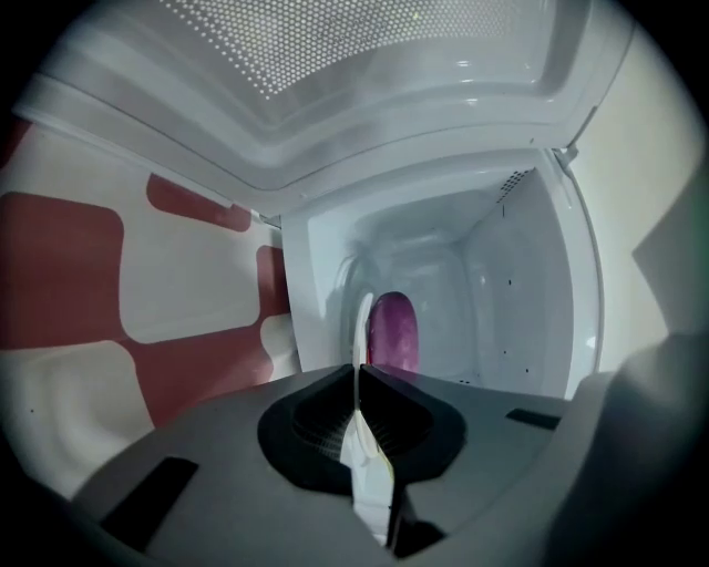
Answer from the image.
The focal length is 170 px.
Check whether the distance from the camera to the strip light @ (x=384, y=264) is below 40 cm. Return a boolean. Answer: not in view
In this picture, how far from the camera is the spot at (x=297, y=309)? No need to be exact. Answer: ~13 cm
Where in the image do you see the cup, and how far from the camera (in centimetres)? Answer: no cup in view
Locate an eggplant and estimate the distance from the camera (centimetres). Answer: (x=393, y=330), 15 cm
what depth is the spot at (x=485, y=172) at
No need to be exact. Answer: ~8 cm
